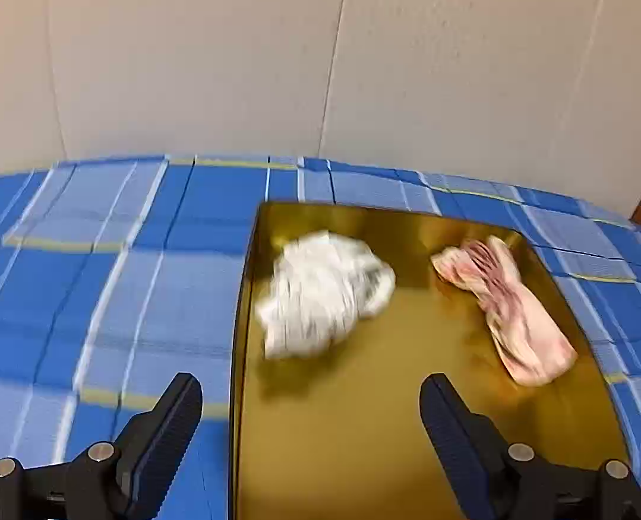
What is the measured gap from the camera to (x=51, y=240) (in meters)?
0.336

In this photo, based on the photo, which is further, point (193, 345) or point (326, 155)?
point (326, 155)

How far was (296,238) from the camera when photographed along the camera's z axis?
1.115ft

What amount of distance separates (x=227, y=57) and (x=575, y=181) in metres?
0.629

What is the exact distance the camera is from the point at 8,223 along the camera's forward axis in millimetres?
351

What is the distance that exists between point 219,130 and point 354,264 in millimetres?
287

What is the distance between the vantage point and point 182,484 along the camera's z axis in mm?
200

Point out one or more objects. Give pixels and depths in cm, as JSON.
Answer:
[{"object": "gold tray", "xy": [378, 458], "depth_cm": 22.4}]

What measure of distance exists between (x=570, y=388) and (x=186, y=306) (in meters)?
0.354

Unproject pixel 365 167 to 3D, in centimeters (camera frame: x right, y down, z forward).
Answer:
(6.4, -13.2, 50.8)

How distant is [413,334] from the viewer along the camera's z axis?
305 mm

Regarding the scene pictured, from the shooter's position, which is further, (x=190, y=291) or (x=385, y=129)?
(x=385, y=129)

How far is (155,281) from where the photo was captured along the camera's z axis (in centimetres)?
32.3

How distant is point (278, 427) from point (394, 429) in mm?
83

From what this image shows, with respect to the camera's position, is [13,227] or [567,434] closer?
[567,434]

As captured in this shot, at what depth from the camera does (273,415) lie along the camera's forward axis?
242mm

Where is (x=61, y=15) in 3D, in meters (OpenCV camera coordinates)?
(-0.325, -0.317, 0.298)

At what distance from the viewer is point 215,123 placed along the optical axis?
44.3cm
